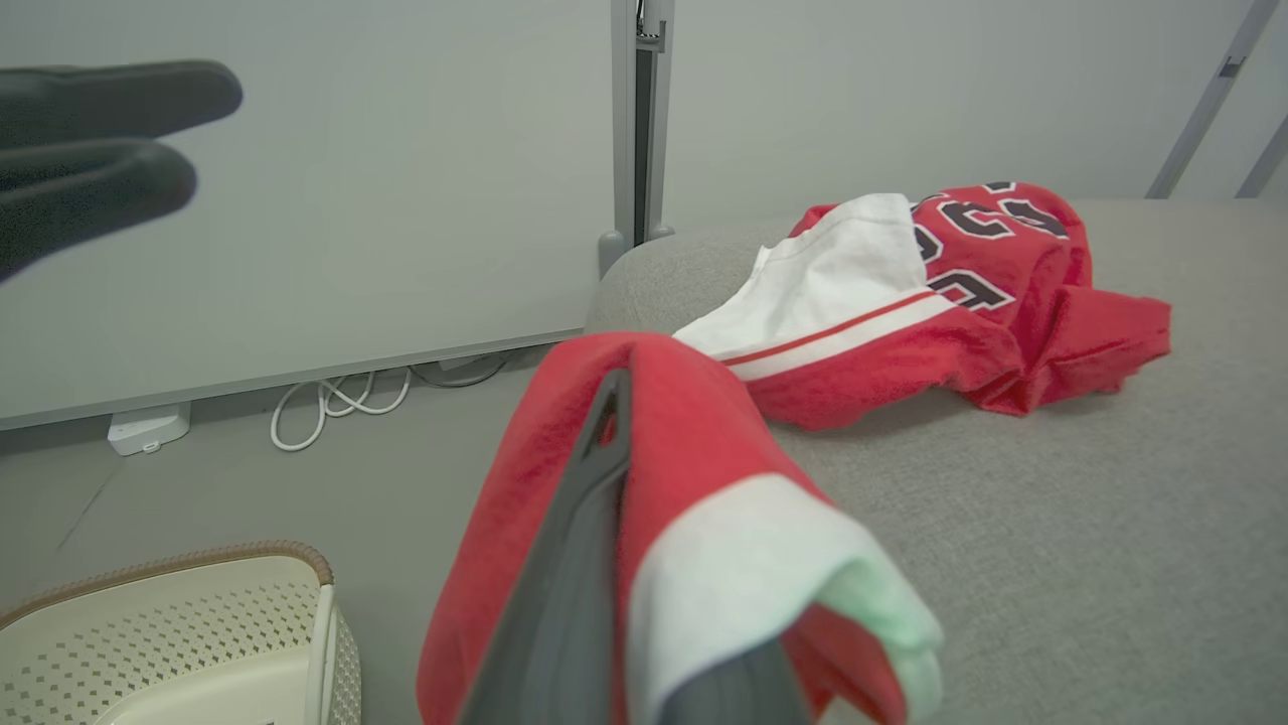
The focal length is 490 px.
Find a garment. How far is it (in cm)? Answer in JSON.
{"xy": [932, 293], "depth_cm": 23.3}
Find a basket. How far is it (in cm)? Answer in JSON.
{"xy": [198, 637], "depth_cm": 42.9}
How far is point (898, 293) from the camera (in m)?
0.23
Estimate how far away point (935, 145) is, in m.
0.78
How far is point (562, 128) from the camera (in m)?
0.62
